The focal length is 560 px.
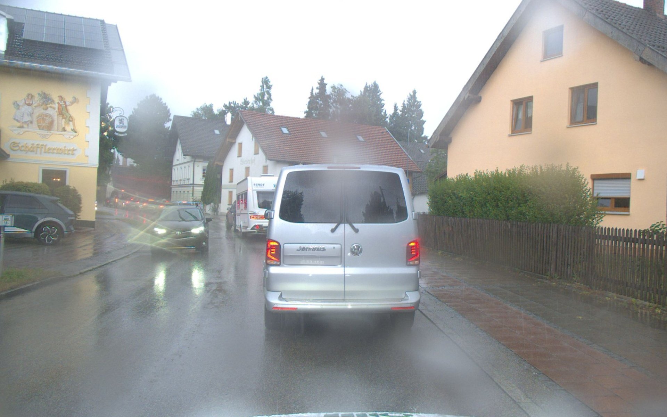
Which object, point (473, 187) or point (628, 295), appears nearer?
point (628, 295)

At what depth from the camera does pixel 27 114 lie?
979 inches

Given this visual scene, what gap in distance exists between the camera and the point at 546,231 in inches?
442

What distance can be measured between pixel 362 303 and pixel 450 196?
1115 centimetres

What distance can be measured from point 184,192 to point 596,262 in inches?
2718

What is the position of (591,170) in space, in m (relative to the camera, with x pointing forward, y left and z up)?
(16.98, -7.66, 1.00)

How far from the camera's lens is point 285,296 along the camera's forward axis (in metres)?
6.13

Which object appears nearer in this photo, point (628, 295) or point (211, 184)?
point (628, 295)

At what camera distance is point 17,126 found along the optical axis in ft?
80.9

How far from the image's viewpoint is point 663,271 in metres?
7.91

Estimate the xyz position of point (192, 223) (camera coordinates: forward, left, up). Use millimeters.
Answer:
(17844, 4654, -566)

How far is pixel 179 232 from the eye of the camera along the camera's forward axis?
17.7 metres

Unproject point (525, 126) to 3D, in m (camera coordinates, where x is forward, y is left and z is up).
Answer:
(23.78, -7.92, 3.17)

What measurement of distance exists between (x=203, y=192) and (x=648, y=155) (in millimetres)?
52382

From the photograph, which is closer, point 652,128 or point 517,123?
point 652,128

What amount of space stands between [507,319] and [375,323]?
225 centimetres

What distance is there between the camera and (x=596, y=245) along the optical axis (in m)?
9.56

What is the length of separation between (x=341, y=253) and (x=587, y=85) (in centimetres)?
1406

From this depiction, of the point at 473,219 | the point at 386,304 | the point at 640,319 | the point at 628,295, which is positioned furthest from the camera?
the point at 473,219

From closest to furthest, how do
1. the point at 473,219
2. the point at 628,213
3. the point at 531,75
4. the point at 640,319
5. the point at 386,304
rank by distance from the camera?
the point at 386,304 < the point at 640,319 < the point at 473,219 < the point at 628,213 < the point at 531,75

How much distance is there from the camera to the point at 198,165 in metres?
69.9

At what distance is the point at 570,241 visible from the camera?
10553 mm

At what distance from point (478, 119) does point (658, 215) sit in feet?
26.6
